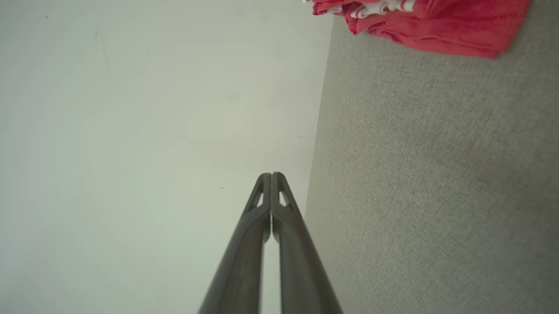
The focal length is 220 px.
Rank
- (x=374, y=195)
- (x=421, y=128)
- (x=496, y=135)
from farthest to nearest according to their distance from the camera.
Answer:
(x=374, y=195)
(x=421, y=128)
(x=496, y=135)

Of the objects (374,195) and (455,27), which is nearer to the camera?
(455,27)

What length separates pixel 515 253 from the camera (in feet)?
0.36

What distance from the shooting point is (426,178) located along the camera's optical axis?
165 mm

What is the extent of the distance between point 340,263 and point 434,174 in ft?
0.66

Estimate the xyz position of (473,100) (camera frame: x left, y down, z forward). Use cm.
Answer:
(-12.4, -4.7, 13.1)

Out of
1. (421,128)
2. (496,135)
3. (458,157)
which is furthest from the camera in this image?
(421,128)

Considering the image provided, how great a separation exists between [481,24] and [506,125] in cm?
5.8

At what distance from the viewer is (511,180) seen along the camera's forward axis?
0.11m

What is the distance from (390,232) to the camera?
8.04 inches

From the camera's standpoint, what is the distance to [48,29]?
1.246 feet

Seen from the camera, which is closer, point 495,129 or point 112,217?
point 495,129

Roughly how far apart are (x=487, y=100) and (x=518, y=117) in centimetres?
2.1

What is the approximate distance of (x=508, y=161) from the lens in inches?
4.45

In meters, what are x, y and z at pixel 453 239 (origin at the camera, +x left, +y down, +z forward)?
(-0.120, 0.046, 0.144)

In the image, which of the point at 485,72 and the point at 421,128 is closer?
the point at 485,72

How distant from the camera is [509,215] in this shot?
11.2 cm

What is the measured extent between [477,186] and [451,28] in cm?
9.8

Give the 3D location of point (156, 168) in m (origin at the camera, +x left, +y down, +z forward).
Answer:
(0.307, -0.013, 0.526)

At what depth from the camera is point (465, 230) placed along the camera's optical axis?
5.34 inches

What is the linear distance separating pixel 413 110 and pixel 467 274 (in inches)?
5.07

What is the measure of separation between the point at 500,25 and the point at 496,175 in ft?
0.27

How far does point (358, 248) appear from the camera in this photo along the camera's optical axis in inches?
10.28
